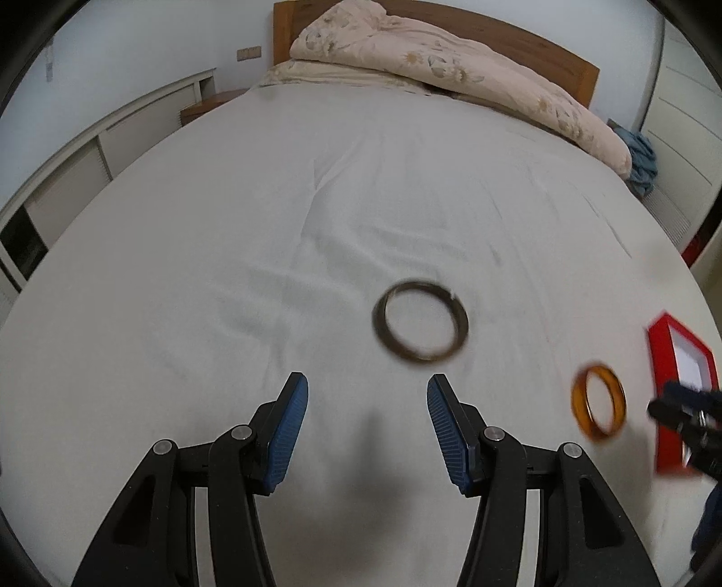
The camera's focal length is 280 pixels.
**Does the point at 570,349 appear deeper in the image than the point at 216,96? (Y/N)**
N

**Please report the distance between the lens and the point at 273,461. Say it as you would aloud.**
seven centimetres

**Please tell me whether the point at 463,186 or the point at 236,442 is farther from the camera.**
the point at 463,186

**Is the point at 363,81 more distant from the camera than 200 centimetres? (Y/N)**
N

**Tell me the distance from the viewpoint to the point at 169,142. Say it as you would aloud.**
forty-nine centimetres

**Between the point at 363,81 and the point at 169,142, how far is it? Say it as you would aloud.**
seventy-eight centimetres

